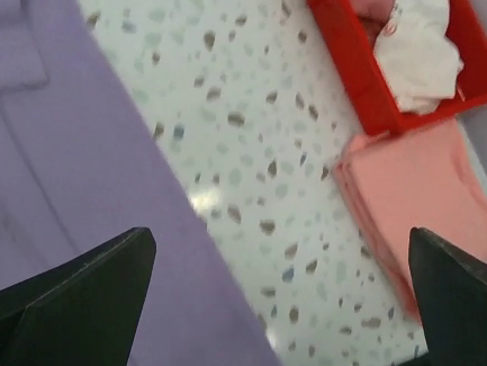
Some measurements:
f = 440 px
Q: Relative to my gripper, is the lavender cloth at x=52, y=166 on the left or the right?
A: Left.
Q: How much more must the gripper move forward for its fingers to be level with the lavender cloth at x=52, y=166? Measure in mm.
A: Roughly 176 mm.
